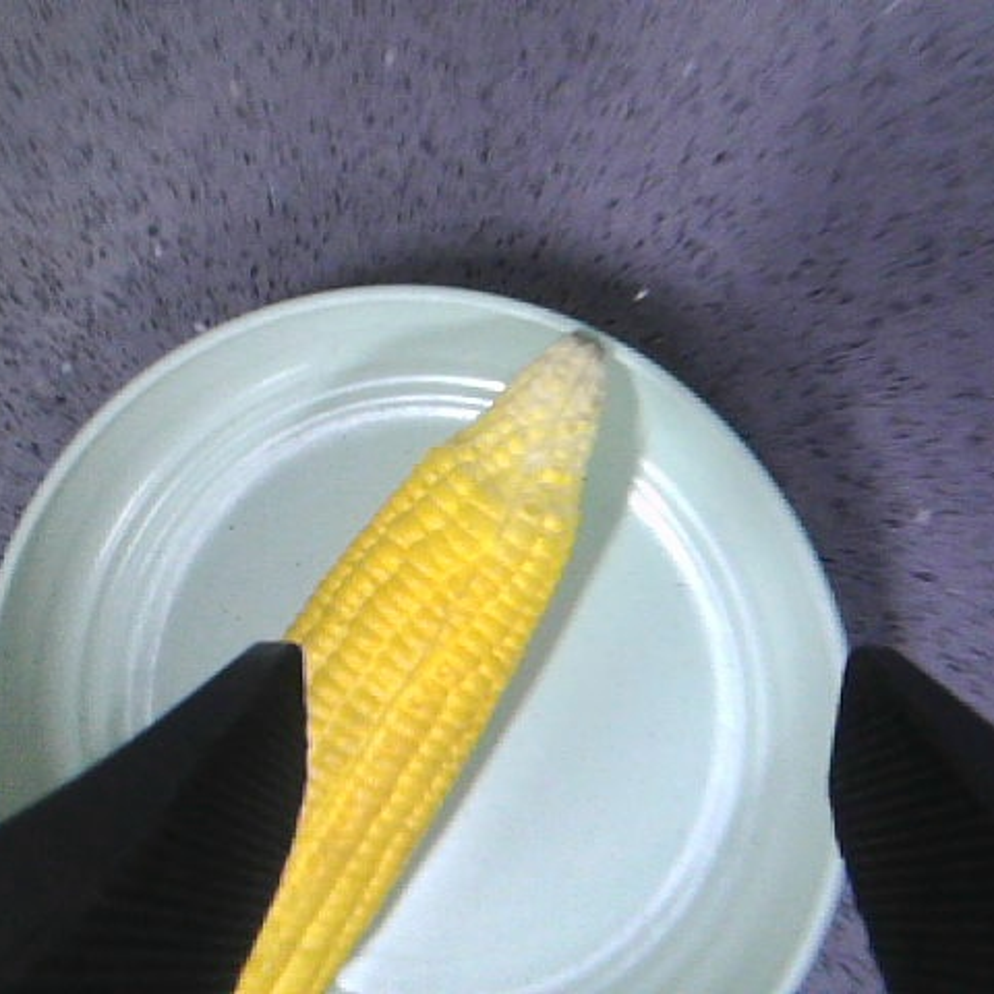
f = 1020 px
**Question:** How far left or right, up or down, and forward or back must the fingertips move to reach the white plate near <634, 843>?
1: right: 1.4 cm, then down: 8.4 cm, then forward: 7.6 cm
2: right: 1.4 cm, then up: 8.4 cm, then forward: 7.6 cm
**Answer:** 1

